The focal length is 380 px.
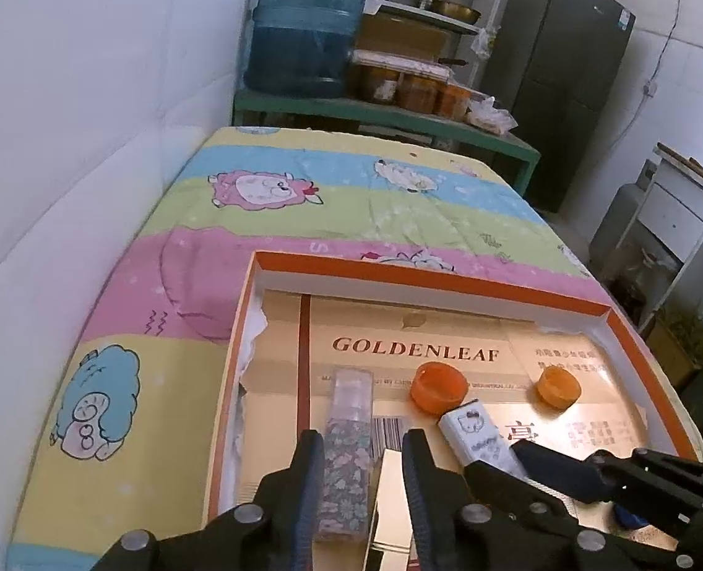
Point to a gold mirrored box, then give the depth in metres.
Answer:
(389, 520), 0.129 metres

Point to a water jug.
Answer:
(309, 28)

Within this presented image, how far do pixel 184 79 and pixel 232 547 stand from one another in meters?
0.49

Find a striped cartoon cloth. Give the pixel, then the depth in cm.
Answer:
(346, 189), 42.3 cm

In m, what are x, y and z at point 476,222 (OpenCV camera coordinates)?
(0.146, -0.078, 0.430)

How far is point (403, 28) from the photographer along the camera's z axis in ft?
2.79

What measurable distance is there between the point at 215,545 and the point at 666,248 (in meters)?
1.61

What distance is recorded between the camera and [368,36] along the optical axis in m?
0.85

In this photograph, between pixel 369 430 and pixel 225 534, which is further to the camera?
pixel 369 430

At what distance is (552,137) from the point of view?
1.81 metres

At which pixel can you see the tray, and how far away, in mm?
(491, 299), 270 mm

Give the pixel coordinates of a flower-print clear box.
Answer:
(346, 455)

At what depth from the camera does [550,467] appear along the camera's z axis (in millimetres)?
148

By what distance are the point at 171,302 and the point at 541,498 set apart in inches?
9.31

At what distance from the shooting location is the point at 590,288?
0.38 m

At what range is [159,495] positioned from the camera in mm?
134

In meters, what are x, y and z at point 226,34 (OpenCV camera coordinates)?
(-0.224, -0.460, 0.550)

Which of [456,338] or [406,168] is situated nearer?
[456,338]

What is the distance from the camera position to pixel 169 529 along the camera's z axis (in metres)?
0.12

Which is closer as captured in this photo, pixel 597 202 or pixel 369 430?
pixel 369 430

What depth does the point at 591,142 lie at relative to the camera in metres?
1.90

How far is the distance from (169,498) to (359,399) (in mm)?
100
